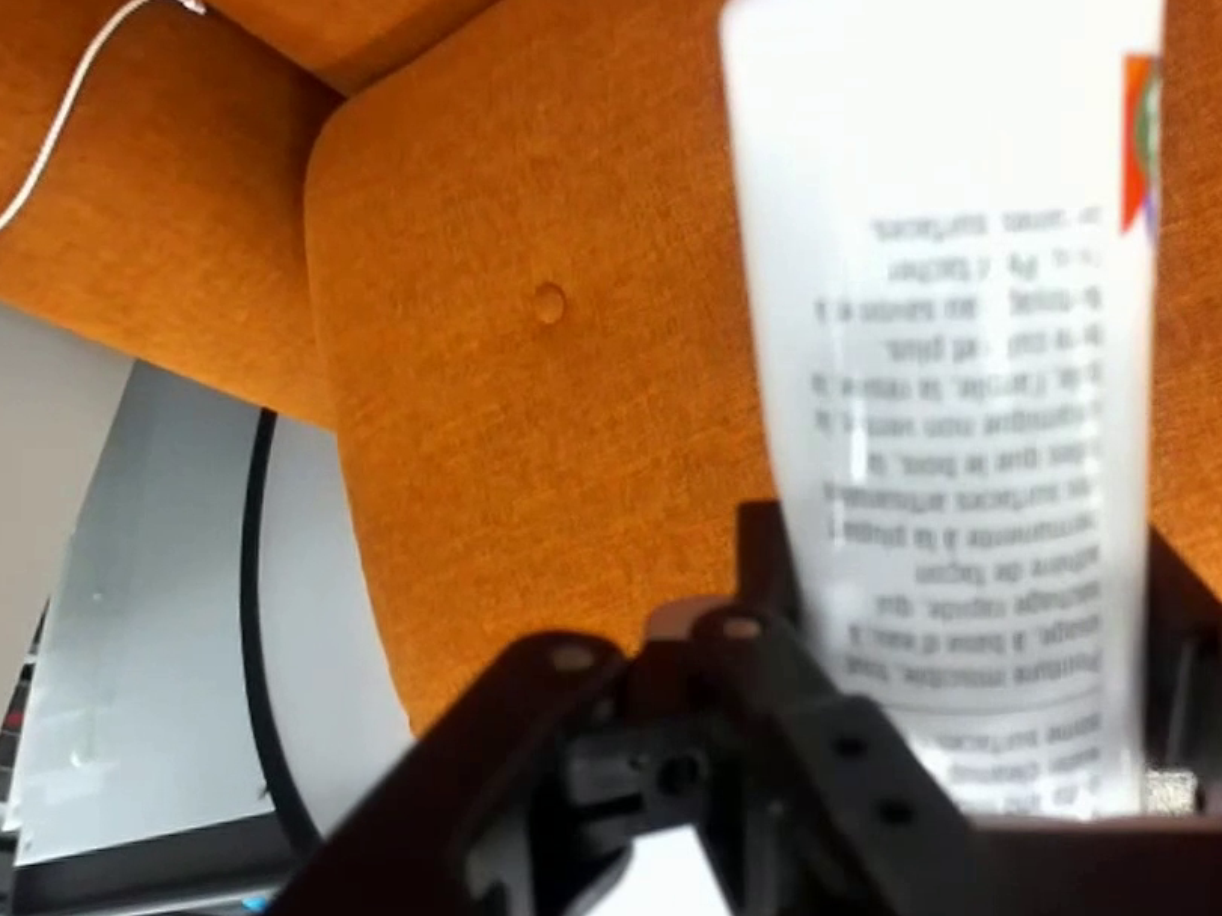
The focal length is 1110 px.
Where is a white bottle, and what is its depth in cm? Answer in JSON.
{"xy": [945, 107], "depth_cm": 11.1}
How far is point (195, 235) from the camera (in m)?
0.768
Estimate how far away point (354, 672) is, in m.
1.060
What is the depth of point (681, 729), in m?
0.117
